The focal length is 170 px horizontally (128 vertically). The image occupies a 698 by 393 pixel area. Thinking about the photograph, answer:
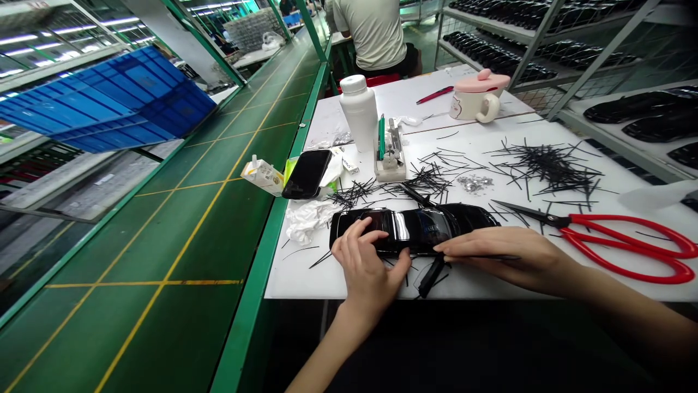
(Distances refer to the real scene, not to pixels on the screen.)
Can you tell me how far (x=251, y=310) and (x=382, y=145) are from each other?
1.494 feet

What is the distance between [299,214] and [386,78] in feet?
5.433

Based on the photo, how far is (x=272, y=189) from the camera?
0.387 meters

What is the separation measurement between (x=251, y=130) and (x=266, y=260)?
0.713 metres

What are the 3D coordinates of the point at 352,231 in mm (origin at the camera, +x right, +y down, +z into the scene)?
(-4, 61, 230)

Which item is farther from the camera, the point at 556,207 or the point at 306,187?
the point at 306,187

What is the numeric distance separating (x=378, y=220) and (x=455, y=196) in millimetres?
155

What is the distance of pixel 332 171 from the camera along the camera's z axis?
1.179ft

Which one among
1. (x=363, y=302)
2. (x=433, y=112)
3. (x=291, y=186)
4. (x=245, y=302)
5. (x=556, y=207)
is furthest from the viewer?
(x=433, y=112)

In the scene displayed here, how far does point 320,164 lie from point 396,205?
0.759 ft

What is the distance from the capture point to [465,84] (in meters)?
0.387

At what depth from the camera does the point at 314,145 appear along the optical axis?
52.1cm

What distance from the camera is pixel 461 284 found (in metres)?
0.226

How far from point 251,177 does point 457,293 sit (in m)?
0.417

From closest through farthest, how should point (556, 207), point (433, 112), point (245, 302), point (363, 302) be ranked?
point (363, 302), point (556, 207), point (245, 302), point (433, 112)

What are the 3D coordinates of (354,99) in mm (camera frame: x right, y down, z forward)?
(-2, -231, 312)

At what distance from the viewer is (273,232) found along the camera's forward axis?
1.197 ft

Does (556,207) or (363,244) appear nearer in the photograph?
(363,244)

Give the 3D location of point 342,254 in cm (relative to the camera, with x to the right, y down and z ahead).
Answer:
(-1.9, 10.3, 23.3)

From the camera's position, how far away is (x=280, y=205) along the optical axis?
408mm

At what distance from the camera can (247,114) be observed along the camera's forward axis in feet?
2.776

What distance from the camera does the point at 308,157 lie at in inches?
16.63

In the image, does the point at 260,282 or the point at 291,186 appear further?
the point at 291,186
